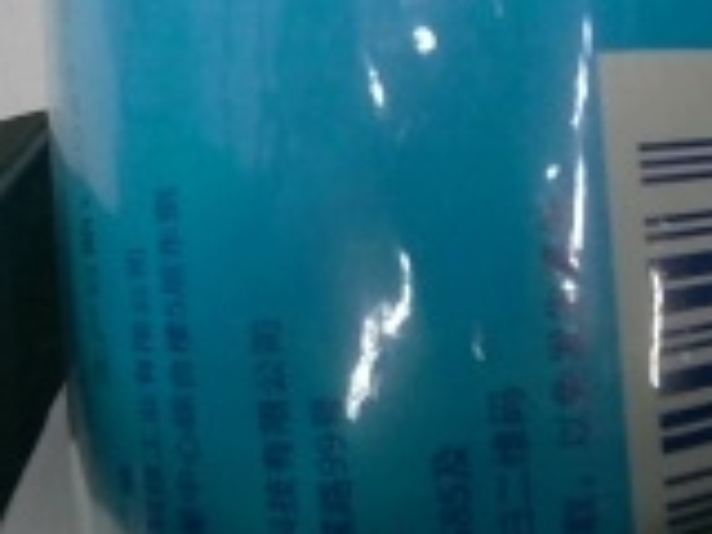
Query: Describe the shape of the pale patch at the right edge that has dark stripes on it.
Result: The visible part of the patch looks like a rectangle.
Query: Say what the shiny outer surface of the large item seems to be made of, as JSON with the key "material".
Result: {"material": "plastic"}
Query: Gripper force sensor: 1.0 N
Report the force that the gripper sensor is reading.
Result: The gripper force sensor reads 1.0 N.
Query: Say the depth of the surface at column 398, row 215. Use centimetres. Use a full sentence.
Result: Looking through the camera, the surface at column 398, row 215 is about 6.1 cm away.
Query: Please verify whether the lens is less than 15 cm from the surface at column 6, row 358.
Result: yes
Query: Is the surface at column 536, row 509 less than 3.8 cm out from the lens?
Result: no
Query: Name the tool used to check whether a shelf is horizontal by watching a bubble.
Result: A spirit level
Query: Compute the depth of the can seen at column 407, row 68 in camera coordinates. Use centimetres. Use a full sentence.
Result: The range from the camera to the can seen at column 407, row 68 is 6.0 cm.
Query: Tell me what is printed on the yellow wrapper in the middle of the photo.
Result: The wrapper is blue, not yellow.
